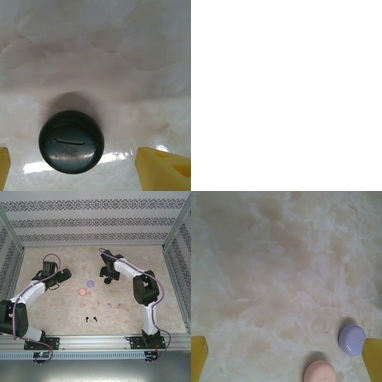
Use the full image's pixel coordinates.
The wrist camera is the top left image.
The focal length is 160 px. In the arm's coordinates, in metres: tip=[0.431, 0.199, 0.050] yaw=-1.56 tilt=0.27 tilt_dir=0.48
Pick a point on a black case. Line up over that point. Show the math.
Black case: at (71, 141)
Spot straight below the gripper: (76, 139)
Gap right in the image ≈ -0.003 m
Gap up in the image ≈ -0.001 m
Image right, in the arm's axes = (cos(yaw), sin(yaw)) = (cos(-1.56), sin(-1.56)) = (0.011, -1.000)
Image up, in the arm's axes = (-sin(yaw), cos(yaw)) = (1.000, 0.011)
Move = gap right × image right + gap up × image up = -0.003 × (0.011, -1.000) + (-0.001) × (1.000, 0.011) = (-0.001, 0.003) m
New position = tip + move = (0.431, 0.199) + (-0.001, 0.003) = (0.430, 0.202) m
Length of the move = √((-0.001)² + 0.003²) = 0.003 m
Lined up before the move (within 0.02 m)? 0.003 < 0.02, so yes
